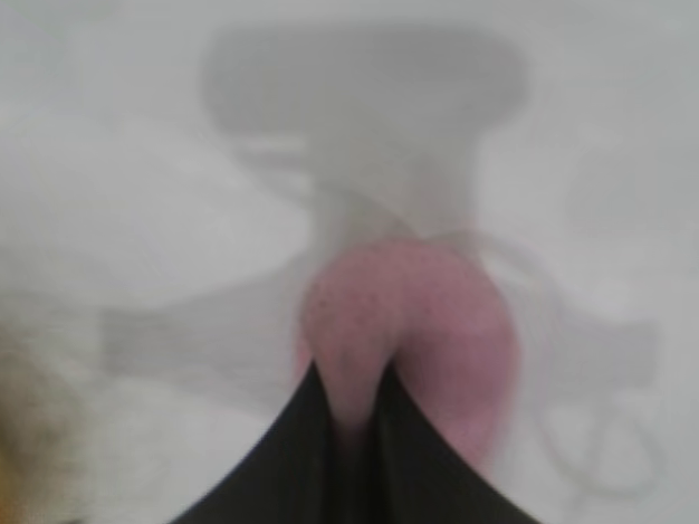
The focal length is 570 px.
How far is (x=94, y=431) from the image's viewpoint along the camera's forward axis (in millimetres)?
212

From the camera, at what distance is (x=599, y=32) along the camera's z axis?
0.180m

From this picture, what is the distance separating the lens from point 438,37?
182 millimetres

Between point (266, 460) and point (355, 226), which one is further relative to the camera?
point (355, 226)

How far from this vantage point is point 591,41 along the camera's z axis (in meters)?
0.180

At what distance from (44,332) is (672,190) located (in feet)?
0.723

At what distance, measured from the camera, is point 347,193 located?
0.193 m

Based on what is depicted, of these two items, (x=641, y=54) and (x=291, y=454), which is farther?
(x=641, y=54)

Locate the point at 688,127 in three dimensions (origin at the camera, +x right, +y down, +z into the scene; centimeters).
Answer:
(10.8, -4.3, 18.3)

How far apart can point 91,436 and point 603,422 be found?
0.182 m

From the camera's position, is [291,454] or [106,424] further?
[106,424]

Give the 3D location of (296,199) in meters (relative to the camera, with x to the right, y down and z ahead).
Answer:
(-0.018, -0.021, 0.194)

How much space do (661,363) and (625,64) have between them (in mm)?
100

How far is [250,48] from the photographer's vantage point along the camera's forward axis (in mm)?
185

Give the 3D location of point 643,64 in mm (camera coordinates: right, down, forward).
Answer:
(93, -62, 181)

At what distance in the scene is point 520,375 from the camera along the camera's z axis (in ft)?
0.653

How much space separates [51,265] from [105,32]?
8.1cm

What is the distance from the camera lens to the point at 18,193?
19.8cm

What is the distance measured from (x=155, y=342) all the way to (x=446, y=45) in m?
0.142

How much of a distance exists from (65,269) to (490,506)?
0.584 feet

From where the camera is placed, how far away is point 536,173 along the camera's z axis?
7.44 inches
